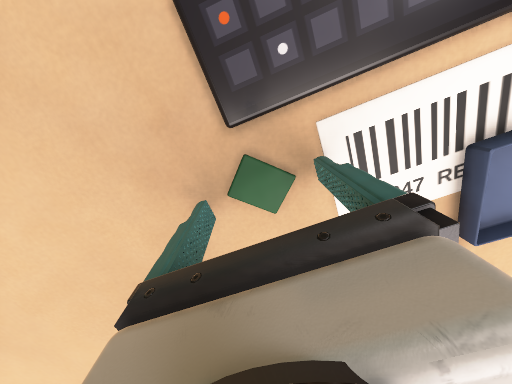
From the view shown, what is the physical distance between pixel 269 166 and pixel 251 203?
4.6 cm

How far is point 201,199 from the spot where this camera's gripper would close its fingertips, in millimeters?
71

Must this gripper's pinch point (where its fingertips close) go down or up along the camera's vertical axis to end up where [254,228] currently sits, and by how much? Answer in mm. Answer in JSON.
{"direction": "down", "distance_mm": 45}

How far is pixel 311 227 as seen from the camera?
72mm

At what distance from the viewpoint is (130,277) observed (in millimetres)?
250

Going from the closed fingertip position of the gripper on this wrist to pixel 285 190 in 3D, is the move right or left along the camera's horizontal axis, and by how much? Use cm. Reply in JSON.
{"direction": "right", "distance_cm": 2.6}

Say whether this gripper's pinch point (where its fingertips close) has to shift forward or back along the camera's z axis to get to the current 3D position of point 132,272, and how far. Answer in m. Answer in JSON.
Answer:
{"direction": "forward", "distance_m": 0.061}

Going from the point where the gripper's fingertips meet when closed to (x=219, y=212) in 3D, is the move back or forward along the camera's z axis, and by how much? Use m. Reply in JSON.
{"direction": "forward", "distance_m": 0.029}

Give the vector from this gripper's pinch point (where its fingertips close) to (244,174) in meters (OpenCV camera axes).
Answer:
(-0.018, -0.016, 0.006)

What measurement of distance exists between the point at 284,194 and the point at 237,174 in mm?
55

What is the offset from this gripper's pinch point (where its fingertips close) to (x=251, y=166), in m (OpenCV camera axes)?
(-0.010, -0.024, 0.003)

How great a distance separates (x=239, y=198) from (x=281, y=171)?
0.053m

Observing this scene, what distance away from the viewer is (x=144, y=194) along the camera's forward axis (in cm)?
20.3

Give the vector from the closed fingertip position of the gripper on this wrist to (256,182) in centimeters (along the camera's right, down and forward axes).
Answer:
(-0.5, -0.8, 1.0)

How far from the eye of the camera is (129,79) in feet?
0.529

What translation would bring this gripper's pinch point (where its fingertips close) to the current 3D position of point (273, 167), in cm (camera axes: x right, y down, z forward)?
(1.2, -2.3, 0.4)

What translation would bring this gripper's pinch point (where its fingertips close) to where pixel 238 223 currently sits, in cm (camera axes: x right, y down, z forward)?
(-2.7, 3.9, 3.5)

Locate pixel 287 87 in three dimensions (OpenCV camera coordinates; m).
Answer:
(0.027, -0.088, 0.157)

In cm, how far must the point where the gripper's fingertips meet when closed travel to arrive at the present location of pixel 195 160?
7.4

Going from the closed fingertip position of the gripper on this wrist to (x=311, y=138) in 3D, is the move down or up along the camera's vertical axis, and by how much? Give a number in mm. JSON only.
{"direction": "up", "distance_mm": 51}
